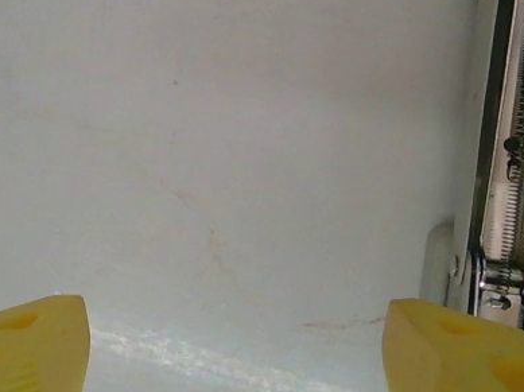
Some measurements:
If the gripper were to line up with the open spring rail @ (521, 80), would it shift left or right?

Right!

For this image, determine the depth of the open spring rail @ (521, 80).

13.6 centimetres or so.

Find the gripper-frame vertical offset from the pointing axis to the open spring rail @ (521, 80).

Estimate: 2.4 centimetres up.

